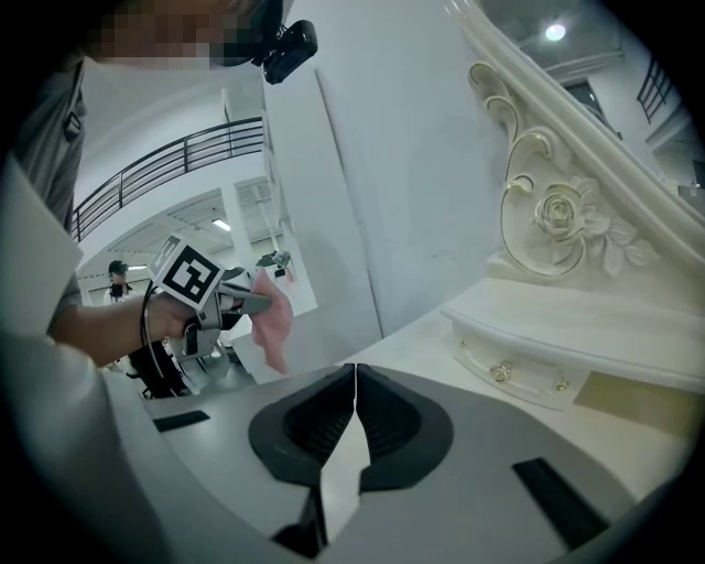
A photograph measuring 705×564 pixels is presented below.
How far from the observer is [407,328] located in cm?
34.0

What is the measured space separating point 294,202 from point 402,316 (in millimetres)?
578

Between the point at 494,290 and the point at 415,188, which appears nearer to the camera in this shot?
the point at 494,290

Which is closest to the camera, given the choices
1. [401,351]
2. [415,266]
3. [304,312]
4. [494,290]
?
[494,290]

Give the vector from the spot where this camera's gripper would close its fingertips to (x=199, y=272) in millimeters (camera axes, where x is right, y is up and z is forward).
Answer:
(-180, 65, 54)

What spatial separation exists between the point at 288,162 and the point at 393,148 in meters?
0.415

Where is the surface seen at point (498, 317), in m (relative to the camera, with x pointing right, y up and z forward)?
(0.155, -0.038, 0.145)

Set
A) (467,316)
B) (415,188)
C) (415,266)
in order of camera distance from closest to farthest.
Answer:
(467,316) → (415,188) → (415,266)

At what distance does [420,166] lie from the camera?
1.057 feet

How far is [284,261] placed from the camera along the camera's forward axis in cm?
140.2

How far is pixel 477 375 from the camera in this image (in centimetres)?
17.4

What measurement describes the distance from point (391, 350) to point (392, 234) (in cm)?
34.4

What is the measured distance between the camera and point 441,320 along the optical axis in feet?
1.080

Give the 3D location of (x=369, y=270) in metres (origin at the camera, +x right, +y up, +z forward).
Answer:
(0.066, 0.050, 0.702)

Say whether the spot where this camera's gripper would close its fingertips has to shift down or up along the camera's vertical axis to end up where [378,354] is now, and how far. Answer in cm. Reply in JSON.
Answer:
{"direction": "down", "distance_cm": 7.9}

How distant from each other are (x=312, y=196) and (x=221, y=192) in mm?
2765

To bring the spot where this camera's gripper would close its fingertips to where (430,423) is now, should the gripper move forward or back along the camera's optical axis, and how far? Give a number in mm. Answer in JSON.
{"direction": "back", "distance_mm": 59}

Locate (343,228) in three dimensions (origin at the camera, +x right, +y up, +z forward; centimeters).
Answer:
(-4.3, 21.4, 64.6)

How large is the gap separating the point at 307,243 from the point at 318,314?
0.913 feet

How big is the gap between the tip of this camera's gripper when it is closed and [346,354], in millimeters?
667

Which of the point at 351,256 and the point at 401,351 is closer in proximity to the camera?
the point at 401,351

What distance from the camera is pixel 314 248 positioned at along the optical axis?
2.022ft

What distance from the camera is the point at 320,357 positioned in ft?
2.208

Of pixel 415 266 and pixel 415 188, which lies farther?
pixel 415 266

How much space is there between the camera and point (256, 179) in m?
2.302

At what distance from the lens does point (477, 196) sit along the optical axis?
23.8 centimetres

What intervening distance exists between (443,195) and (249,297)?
42.0cm
